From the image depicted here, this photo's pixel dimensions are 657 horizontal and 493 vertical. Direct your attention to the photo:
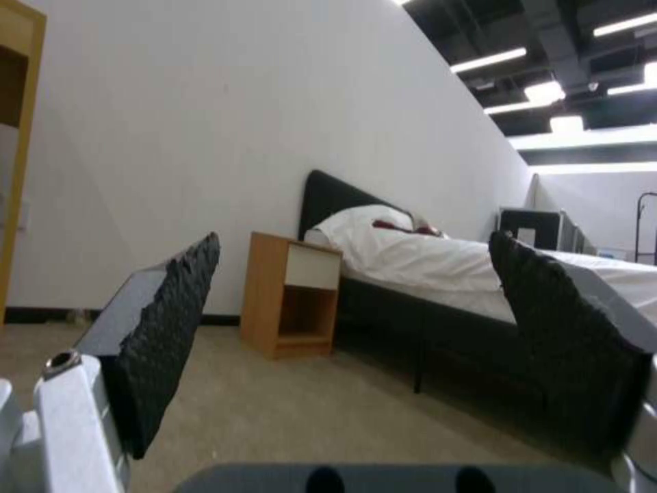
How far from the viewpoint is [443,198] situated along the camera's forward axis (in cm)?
321.3

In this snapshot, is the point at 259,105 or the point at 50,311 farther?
the point at 259,105

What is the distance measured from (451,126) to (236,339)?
256.8 cm

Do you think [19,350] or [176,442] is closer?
[176,442]

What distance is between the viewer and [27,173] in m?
1.227

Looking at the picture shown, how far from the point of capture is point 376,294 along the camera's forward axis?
162.9 centimetres

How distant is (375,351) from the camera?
1.967 m

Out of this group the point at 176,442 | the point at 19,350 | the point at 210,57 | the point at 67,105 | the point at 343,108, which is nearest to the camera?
the point at 176,442

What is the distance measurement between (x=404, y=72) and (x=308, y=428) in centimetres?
233.3

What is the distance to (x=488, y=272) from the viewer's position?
126.1 cm

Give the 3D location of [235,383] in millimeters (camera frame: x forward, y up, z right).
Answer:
(1157, -355, -327)

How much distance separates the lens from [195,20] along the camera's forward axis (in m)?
1.580

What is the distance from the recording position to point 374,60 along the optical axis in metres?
2.425

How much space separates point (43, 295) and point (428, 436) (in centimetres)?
147.6

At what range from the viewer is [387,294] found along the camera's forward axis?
158.4 cm

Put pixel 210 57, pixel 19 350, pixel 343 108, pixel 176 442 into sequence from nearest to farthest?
1. pixel 176 442
2. pixel 19 350
3. pixel 210 57
4. pixel 343 108

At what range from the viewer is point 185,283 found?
99mm

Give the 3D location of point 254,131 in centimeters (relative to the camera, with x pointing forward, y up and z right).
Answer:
(184.6, 48.4, -41.4)

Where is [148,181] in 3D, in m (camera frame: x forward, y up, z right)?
(1.507, 0.224, -0.822)

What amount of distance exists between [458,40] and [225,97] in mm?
4634

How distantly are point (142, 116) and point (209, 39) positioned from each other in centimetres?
44.2

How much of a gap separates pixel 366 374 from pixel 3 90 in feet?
4.921

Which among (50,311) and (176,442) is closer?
(176,442)
